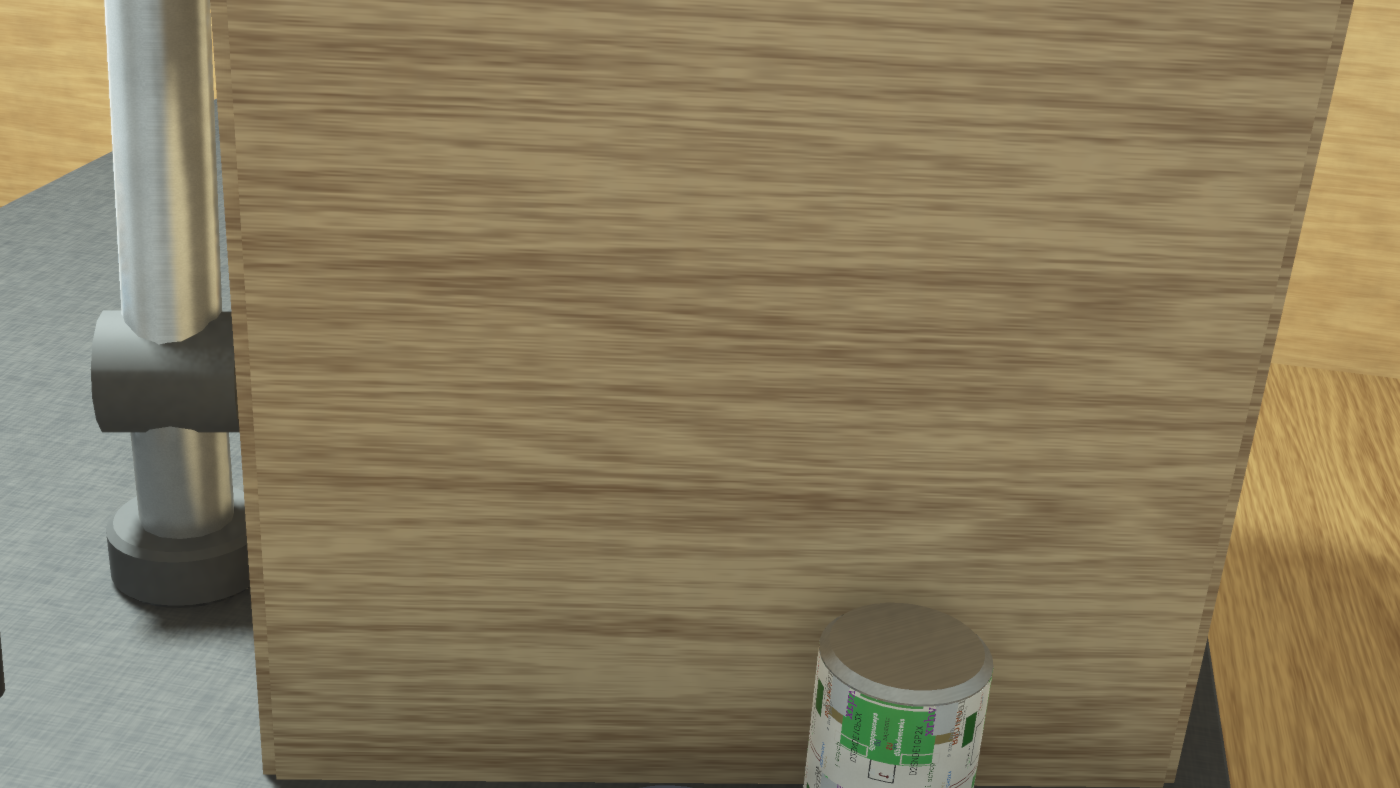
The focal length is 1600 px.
- Please verify whether the lens is less than 19in from the surface at 644,407. Answer yes or no.
- No.
- What distance is the surface at 356,439 from the camera at in inches?
- 26.5in.
- What's the camera's distance to the surface at 1356,674 in inches?
- 86.2in.
- The surface at 866,250 is how far from the camera in inches?
- 25.6in.
- What's the depth to the surface at 524,391 in inches?
- 26.3in.
- So how far is the surface at 644,407 from the surface at 1356,674 in inches?
- 71.3in.
- Say the depth of the surface at 945,552. I need it in inches.
- 28.1in.
